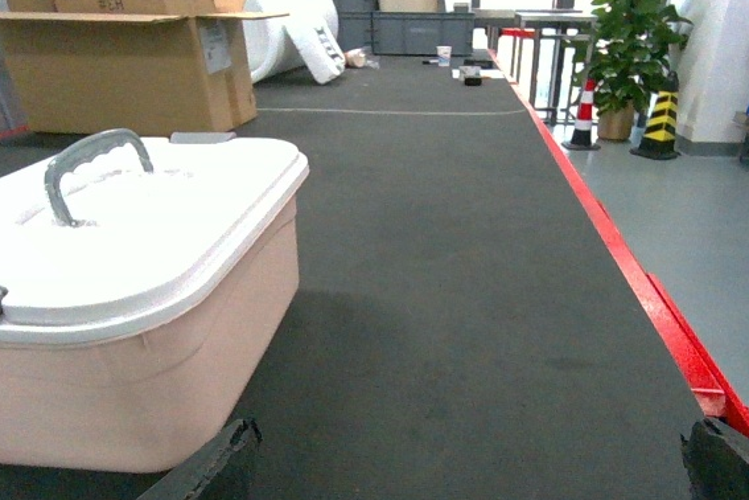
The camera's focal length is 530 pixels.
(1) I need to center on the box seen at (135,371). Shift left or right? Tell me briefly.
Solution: My answer: left.
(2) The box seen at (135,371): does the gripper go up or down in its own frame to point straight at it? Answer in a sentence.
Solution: It's down in the gripper's frame.
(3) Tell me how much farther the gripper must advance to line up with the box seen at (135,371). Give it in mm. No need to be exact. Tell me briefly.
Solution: Looks like 158 mm.
